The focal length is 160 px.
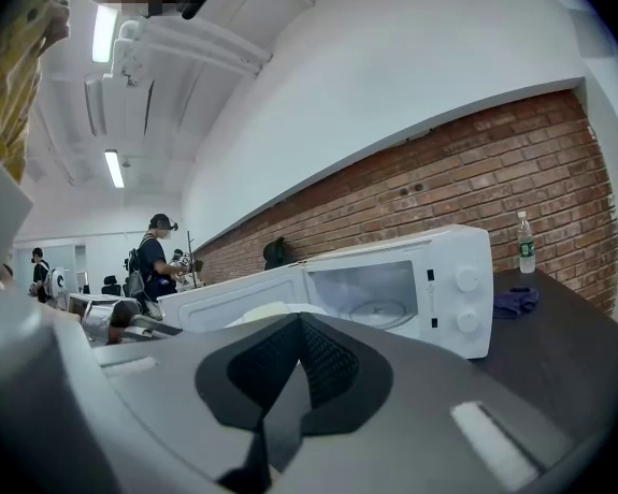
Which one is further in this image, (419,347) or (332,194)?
(332,194)

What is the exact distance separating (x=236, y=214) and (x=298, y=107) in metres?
1.091

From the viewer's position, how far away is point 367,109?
23.82 inches

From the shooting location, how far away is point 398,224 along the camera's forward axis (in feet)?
2.431

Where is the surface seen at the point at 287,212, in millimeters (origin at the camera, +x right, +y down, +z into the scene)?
(-164, -266, 1207)

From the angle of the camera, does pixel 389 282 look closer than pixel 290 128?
Yes

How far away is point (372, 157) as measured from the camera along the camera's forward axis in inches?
29.72

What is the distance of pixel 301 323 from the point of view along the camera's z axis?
102mm

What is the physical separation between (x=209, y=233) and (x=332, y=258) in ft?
7.452

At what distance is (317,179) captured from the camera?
94.9 cm

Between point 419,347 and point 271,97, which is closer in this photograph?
point 419,347

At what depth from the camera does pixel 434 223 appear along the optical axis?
0.636 metres

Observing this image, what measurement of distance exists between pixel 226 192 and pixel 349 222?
1.417m

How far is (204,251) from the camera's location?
2.693 m

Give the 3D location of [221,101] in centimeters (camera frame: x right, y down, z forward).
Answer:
(-116.9, -194.3, 152.2)

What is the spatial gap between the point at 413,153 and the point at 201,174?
2.790 m

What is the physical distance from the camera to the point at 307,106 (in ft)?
2.624

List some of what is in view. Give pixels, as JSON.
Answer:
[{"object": "plate", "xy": [305, 307]}, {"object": "microwave", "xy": [412, 284]}]
